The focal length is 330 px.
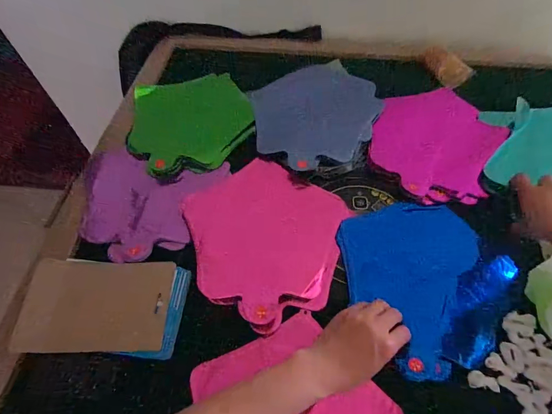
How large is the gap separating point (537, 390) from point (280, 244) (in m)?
0.345

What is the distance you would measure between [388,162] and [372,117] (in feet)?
0.316

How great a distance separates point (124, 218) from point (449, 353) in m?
0.475

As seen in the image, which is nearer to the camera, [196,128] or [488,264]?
[488,264]

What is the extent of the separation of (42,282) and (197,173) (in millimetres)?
298

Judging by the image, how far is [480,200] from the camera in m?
0.523

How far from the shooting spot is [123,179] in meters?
0.518

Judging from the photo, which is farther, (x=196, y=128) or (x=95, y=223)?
(x=196, y=128)

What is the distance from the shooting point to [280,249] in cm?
46.9

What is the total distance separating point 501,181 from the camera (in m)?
0.524

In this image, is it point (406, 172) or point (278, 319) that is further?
point (406, 172)

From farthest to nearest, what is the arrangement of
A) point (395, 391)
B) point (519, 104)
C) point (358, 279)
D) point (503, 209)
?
point (519, 104), point (503, 209), point (358, 279), point (395, 391)

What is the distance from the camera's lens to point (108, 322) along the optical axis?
0.371m

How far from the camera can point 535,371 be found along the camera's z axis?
0.389 meters

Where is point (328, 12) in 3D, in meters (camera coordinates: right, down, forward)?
(0.122, -0.460, 0.772)

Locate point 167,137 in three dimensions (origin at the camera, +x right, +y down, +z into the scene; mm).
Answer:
(-195, -125, 581)

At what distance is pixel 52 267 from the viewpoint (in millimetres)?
308

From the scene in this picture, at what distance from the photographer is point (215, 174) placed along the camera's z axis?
557mm

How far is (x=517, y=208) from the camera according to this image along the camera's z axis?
0.502m

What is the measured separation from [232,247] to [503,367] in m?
0.371

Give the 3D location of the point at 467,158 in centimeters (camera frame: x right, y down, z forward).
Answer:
(32.4, -8.2, 56.0)

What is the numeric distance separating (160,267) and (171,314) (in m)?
0.062

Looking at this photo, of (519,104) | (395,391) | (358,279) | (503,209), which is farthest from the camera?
(519,104)
